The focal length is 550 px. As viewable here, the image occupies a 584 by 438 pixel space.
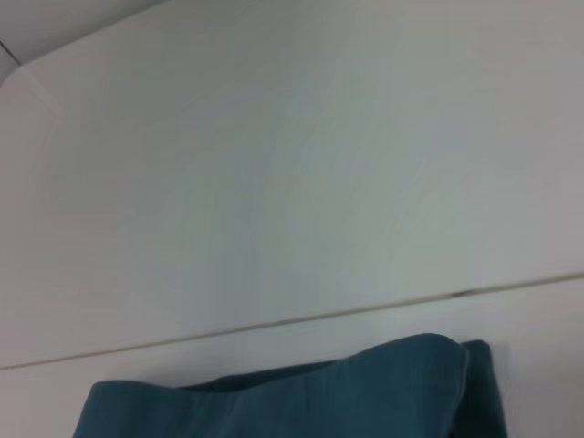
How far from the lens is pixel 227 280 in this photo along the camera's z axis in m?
0.406

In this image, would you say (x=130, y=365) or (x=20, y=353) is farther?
(x=20, y=353)

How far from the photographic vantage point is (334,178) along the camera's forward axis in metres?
0.429

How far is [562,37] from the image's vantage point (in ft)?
1.379

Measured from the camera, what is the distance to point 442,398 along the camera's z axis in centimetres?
25.9

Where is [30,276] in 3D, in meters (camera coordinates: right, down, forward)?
(-0.253, 0.052, 0.530)

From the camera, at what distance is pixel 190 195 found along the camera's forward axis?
501 millimetres

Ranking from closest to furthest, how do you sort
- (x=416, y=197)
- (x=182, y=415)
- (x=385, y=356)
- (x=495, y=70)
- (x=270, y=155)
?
(x=385, y=356), (x=182, y=415), (x=416, y=197), (x=495, y=70), (x=270, y=155)

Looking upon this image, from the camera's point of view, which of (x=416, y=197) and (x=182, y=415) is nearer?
(x=182, y=415)

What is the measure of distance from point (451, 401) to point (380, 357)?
4.5 cm

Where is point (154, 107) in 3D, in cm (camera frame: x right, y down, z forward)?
(-16.8, -13.5, 65.6)

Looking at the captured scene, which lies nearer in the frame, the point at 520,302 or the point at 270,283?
the point at 520,302

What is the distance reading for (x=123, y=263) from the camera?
1.568ft

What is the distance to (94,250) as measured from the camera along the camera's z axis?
51.1cm

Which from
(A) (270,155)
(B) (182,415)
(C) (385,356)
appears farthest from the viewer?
(A) (270,155)

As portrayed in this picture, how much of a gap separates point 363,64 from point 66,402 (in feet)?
1.238

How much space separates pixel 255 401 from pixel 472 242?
0.158 m

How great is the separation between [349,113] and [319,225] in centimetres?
12.5

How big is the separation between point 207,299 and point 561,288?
0.763 ft

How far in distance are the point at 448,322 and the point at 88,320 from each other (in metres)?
0.288

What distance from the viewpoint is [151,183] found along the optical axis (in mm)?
544

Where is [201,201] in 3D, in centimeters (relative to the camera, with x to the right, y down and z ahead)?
(-8.5, -1.8, 48.8)

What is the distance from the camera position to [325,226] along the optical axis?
399 millimetres
